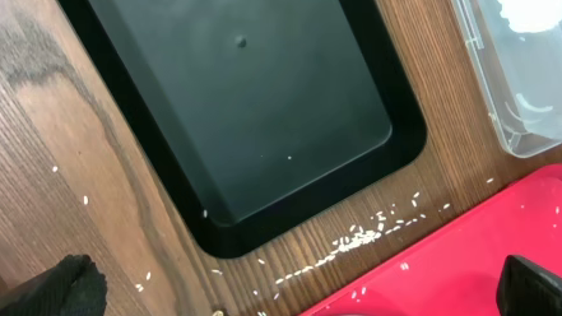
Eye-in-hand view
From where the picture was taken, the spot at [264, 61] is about 0.313 metres away.
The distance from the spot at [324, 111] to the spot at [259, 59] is 0.066 metres.
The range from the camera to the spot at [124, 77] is 0.299 metres.
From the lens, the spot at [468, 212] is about 0.365 metres away.
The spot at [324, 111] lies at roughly 0.328 metres from the camera.
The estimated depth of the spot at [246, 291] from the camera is 0.348 metres.
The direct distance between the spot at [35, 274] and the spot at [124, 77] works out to 0.161 metres.
